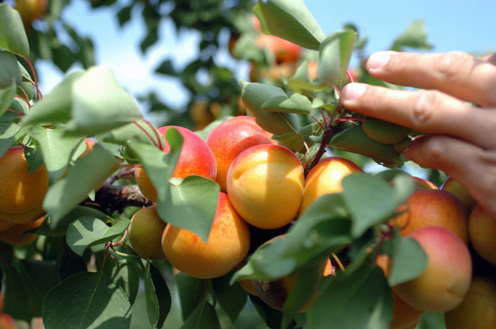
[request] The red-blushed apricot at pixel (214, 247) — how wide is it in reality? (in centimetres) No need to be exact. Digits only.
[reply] 5
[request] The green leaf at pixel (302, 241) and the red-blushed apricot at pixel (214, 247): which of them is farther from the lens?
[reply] red-blushed apricot
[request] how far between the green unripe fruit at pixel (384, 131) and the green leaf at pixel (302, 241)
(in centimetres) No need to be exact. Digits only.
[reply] 9
